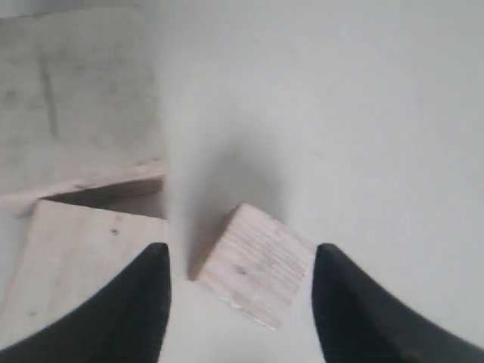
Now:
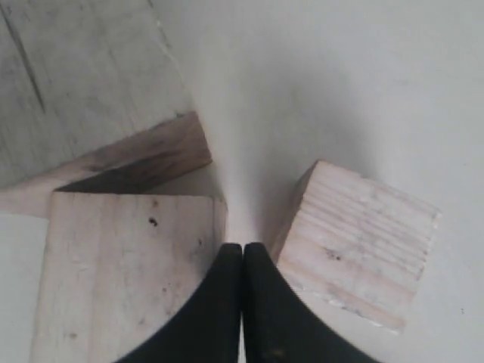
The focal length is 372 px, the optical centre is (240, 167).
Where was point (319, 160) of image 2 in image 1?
[244, 201]
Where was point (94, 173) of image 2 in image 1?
[77, 189]
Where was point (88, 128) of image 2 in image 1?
[84, 157]
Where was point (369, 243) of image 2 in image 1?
[267, 265]
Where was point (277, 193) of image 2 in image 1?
[208, 221]
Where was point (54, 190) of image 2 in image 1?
[40, 198]
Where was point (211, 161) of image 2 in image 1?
[161, 190]
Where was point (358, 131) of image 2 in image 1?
[275, 182]
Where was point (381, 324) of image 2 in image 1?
[266, 322]
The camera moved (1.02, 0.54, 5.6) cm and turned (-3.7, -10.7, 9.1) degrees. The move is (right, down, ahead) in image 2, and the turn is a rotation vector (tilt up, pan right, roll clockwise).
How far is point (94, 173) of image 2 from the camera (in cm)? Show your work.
Same point in image 1: (77, 189)
Lens distortion: small
With the camera's turn undone = (77, 189) rotated by (3.7, 10.7, -9.1) degrees = (158, 183)
Shift in x = 158 - 94 = 64 px
Pixels from centre = 158 - 240 = -82 px
Depth = (focal length * move right - pixels from centre * move ahead) / shift = (372 * 1.02 - (-82) * 5.6) / 64 = (379.44 - (-459.2)) / 64 = 838.64 / 64 = 13.1 cm
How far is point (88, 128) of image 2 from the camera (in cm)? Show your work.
Same point in image 1: (84, 157)
Lens distortion: small
With the camera's turn undone = (84, 157) rotated by (3.7, 10.7, -9.1) degrees = (159, 152)
Shift in x = 159 - 88 = 71 px
Pixels from centre = 159 - 240 = -81 px
Depth = (focal length * move right - pixels from centre * move ahead) / shift = (372 * 1.02 - (-81) * 5.6) / 71 = (379.44 - (-453.6)) / 71 = 833.04 / 71 = 11.7 cm
